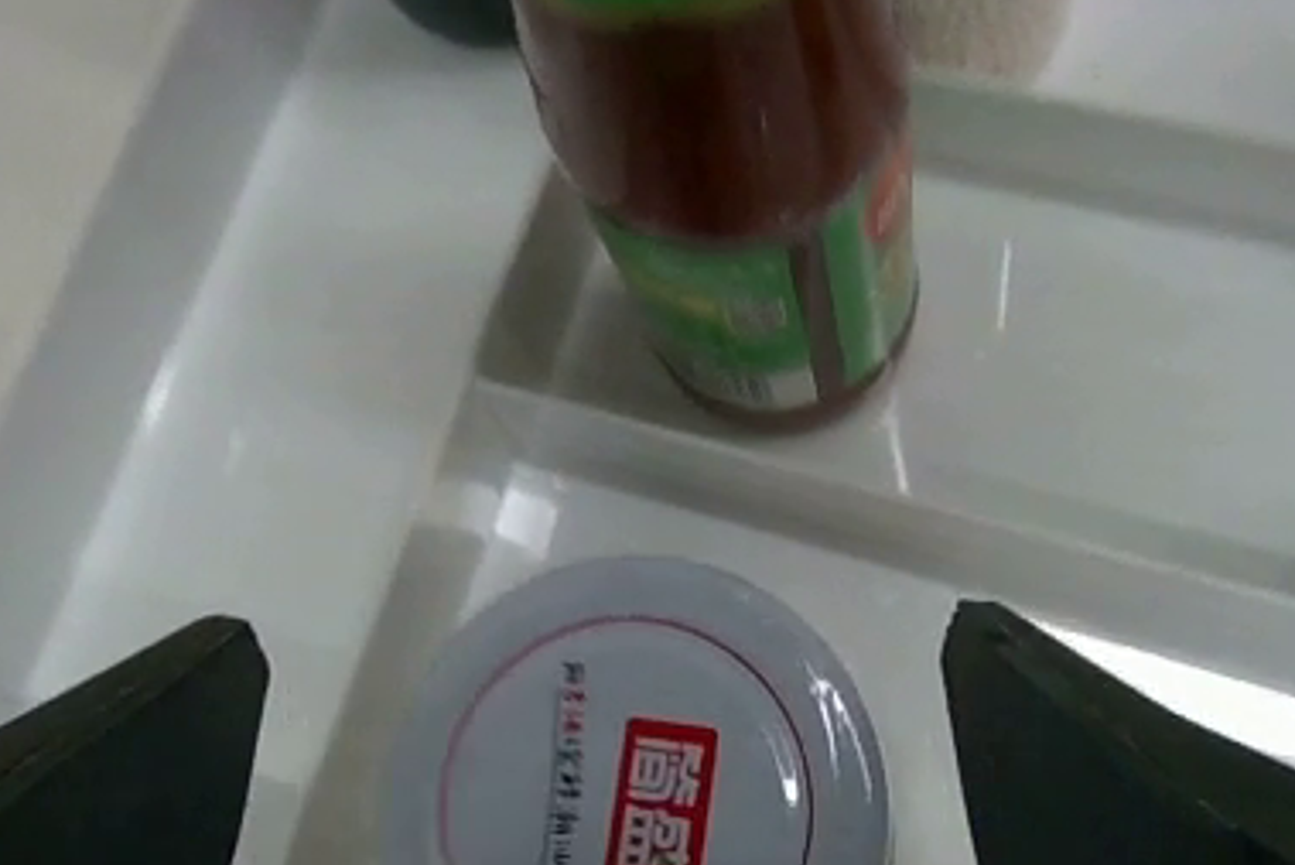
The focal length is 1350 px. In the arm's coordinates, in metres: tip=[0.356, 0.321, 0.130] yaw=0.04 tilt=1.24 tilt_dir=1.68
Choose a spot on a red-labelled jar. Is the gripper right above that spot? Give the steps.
Red-labelled jar: pixel (633, 822)
Spot straight below the gripper: (615, 654)
Offset right in the picture: about 0.001 m
Offset up in the picture: about -0.019 m
Picture right, in the arm's axes = (cos(yaw), sin(yaw)) = (cos(0.04), sin(0.04)) = (0.999, 0.040)
Picture up, in the arm's axes = (-sin(yaw), cos(yaw)) = (-0.040, 0.999)
Move = offset right * picture right + offset up * picture up = 0.001 * (0.999, 0.040) + (-0.019) * (-0.040, 0.999) = (0.002, -0.019) m
Goal = tip + move = (0.356, 0.321) + (0.002, -0.019) = (0.358, 0.302) m
Length of the move = sqrt(0.002^2 + (-0.019)^2) = 0.019 m
Lined up (within 0.02 m)? 0.019 < 0.02, so yes
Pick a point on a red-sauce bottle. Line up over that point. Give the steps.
Red-sauce bottle: pixel (726, 76)
Spot straight below the gripper: (615, 654)
Offset right in the picture: about 0.019 m
Offset up in the picture: about 0.062 m
Picture right, in the arm's axes = (cos(yaw), sin(yaw)) = (cos(0.04), sin(0.04)) = (0.999, 0.040)
Picture up, in the arm's axes = (-sin(yaw), cos(yaw)) = (-0.040, 0.999)
Move = offset right * picture right + offset up * picture up = 0.019 * (0.999, 0.040) + 0.062 * (-0.040, 0.999) = (0.017, 0.063) m
Goal = tip + move = (0.356, 0.321) + (0.017, 0.063) = (0.373, 0.384) m
Length of the move = sqrt(0.017^2 + 0.063^2) = 0.065 m
Lined up already (within 0.02 m)? 0.065 >= 0.02, so no
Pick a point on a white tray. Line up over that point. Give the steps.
White tray: pixel (63, 490)
Spot straight below the gripper: (615, 654)
Offset right in the picture: about -0.141 m
Offset up in the picture: about 0.062 m
Picture right, in the arm's axes = (cos(yaw), sin(yaw)) = (cos(0.04), sin(0.04)) = (0.999, 0.040)
Picture up, in the arm's axes = (-sin(yaw), cos(yaw)) = (-0.040, 0.999)
Move = offset right * picture right + offset up * picture up = -0.141 * (0.999, 0.040) + 0.062 * (-0.040, 0.999) = (-0.143, 0.056) m
Goal = tip + move = (0.356, 0.321) + (-0.143, 0.056) = (0.213, 0.377) m
Length of the move = sqrt((-0.143)^2 + 0.056^2) = 0.154 m
Lined up already (within 0.02 m)? 0.154 >= 0.02, so no
